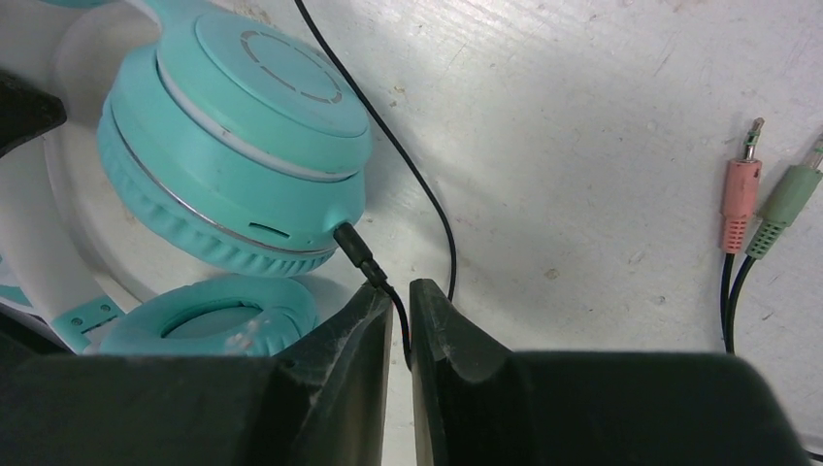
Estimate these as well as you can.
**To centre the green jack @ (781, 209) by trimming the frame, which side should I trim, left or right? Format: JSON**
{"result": "left"}

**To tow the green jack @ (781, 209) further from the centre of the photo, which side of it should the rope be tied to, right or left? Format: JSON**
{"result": "right"}

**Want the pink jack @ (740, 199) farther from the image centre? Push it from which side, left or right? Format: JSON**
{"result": "left"}

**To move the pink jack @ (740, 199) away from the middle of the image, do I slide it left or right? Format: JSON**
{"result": "right"}

